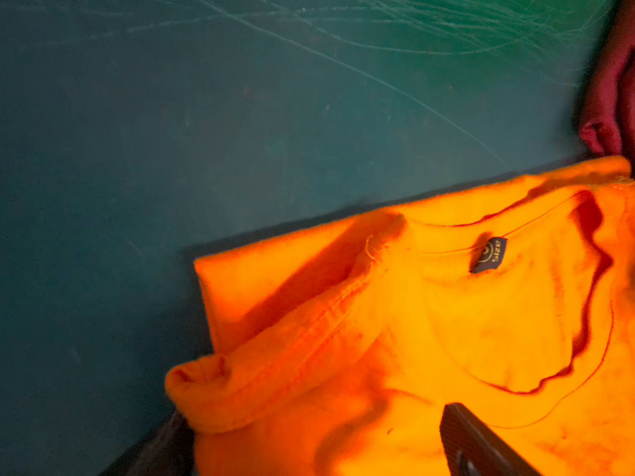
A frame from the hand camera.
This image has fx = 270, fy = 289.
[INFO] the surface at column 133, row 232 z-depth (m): 0.09
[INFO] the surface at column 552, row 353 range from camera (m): 0.15
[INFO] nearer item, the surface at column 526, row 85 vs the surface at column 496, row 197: surface at column 496, row 197
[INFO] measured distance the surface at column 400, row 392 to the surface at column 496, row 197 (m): 0.11
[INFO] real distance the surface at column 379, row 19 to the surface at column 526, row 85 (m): 0.11
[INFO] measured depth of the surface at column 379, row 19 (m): 0.13
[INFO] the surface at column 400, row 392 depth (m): 0.10
